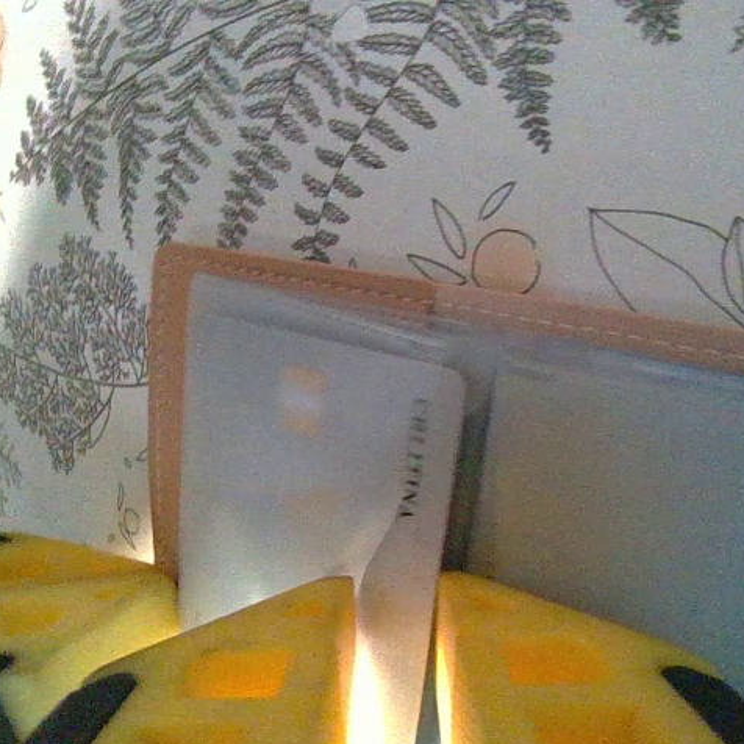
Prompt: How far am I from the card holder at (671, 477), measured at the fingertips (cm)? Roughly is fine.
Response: 4 cm

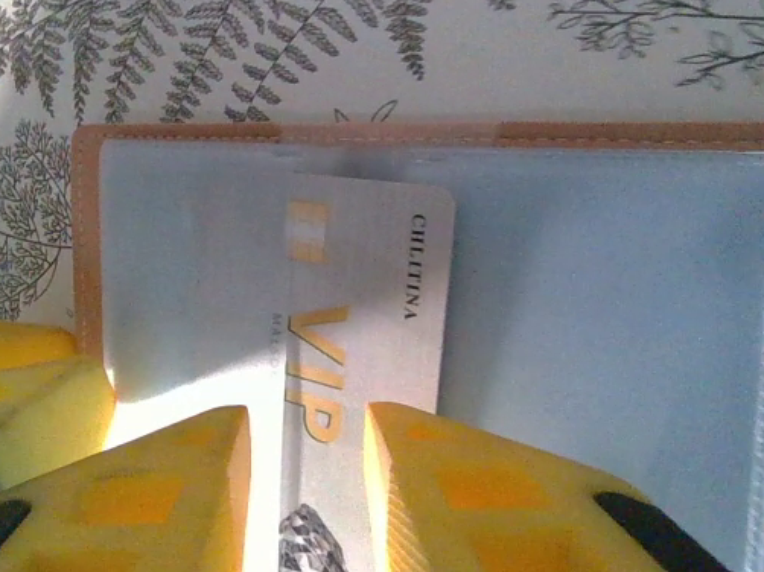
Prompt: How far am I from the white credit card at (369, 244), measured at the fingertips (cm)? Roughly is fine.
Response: 3 cm

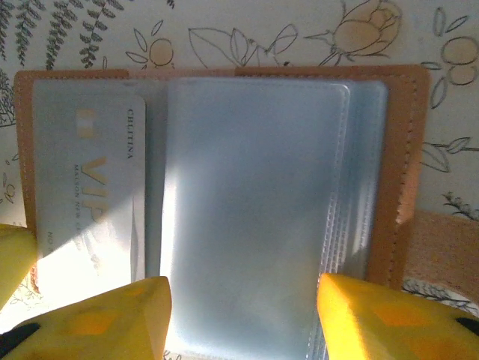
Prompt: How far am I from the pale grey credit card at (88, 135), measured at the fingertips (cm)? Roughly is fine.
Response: 8 cm

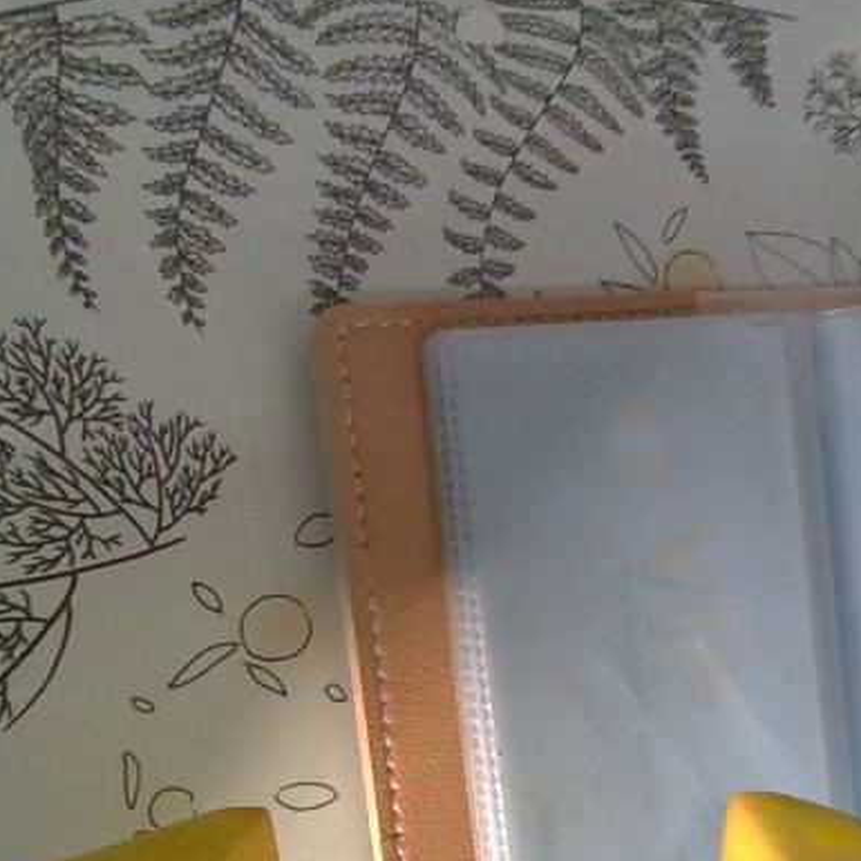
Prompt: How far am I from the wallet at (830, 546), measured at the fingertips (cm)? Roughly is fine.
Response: 7 cm

